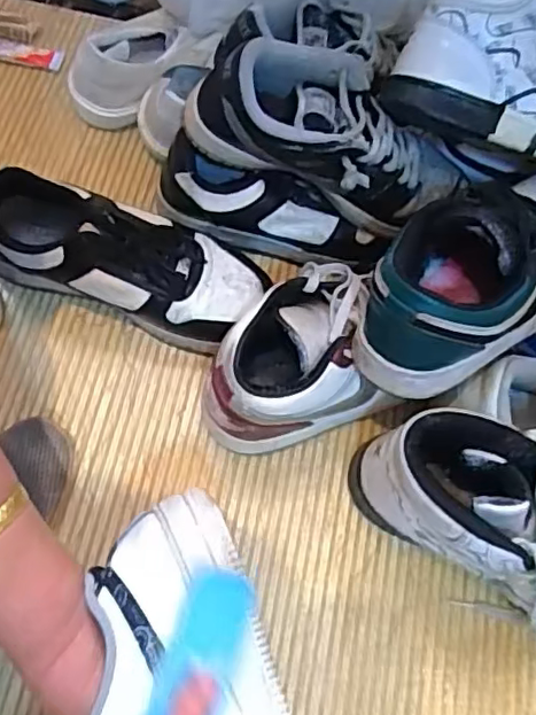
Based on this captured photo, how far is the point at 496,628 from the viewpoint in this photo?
54.5cm

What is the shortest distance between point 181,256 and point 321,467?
213 millimetres

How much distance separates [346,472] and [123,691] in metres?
0.256

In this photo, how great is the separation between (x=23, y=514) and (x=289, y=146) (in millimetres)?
320

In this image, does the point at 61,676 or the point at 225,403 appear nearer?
the point at 61,676

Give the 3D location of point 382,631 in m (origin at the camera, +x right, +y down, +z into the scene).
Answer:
(0.084, 0.207, 0.533)

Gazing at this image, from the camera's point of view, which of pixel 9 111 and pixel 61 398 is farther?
pixel 9 111

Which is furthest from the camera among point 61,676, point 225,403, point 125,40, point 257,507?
point 125,40

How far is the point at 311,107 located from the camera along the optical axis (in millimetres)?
529

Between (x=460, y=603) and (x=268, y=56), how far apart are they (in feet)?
1.506

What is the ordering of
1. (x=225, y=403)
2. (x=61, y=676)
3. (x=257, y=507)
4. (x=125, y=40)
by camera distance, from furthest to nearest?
(x=125, y=40) → (x=257, y=507) → (x=225, y=403) → (x=61, y=676)

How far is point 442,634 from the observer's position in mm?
540

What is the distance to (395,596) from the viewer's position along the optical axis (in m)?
0.543

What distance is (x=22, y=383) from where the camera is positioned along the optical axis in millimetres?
561

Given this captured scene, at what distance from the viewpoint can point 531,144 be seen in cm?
53.1

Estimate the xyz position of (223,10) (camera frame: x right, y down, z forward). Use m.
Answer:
(-0.044, -0.331, 0.612)

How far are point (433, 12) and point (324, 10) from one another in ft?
0.471

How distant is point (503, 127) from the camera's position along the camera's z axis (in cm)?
52.3

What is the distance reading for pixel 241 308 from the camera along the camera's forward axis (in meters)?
0.563

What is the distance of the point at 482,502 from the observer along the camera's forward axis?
450mm

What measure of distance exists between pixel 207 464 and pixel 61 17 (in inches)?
20.47

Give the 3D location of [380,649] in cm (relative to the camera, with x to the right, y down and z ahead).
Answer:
(8.2, 21.8, 52.8)

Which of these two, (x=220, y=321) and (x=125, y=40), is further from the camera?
(x=125, y=40)
